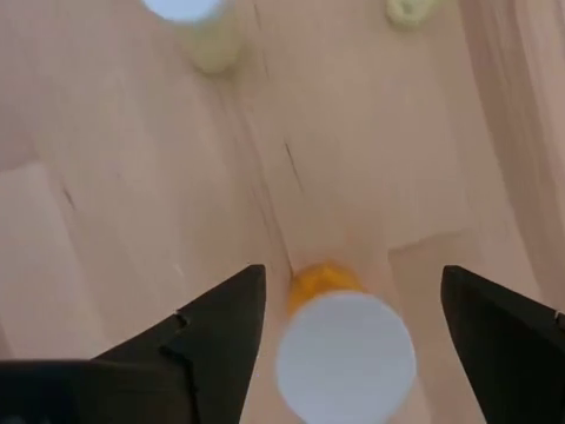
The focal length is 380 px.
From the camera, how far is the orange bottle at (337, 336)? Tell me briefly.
Maybe 11.4 centimeters.
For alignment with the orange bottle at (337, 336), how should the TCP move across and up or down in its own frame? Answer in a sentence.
Slide 0.7 centimeters to the left and 1.8 centimeters down.
